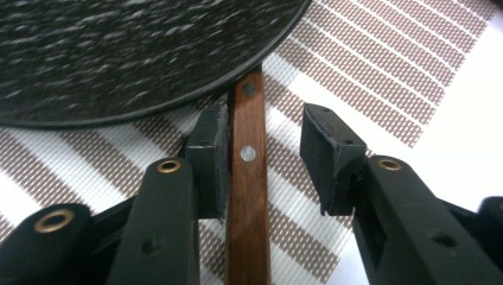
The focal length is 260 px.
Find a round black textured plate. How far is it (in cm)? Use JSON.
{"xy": [106, 62], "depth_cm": 10.1}
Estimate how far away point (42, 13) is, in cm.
10.9
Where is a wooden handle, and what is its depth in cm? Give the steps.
Location: (248, 258)
Endpoints: (231, 177), (266, 177)
Apparent size = 266 − 231 = 35 px
Physical size ≈ 1.1 cm
Depth = focal length × physical size ÷ apparent size = 260 × 1.1 ÷ 35 = 8.2 cm
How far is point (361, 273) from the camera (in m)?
0.099
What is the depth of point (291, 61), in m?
0.121
